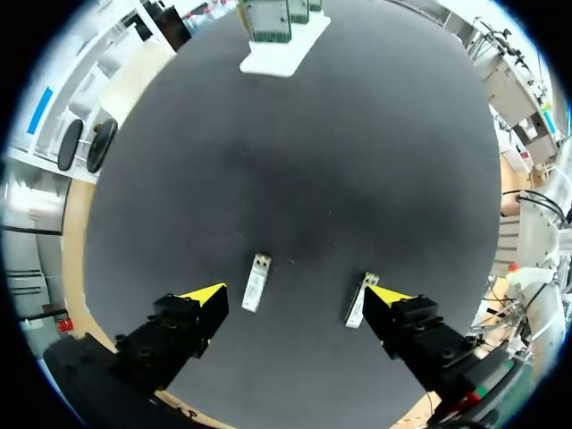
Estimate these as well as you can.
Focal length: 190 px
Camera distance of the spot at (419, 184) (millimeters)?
172 millimeters
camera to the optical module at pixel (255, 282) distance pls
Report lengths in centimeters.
16.1 centimeters
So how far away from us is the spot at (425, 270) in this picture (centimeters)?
16.2 centimeters
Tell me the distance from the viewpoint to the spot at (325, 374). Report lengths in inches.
6.0 inches
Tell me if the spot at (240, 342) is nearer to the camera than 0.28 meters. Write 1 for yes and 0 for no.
1
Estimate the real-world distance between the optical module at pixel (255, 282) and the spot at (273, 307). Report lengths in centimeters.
3.0 centimeters
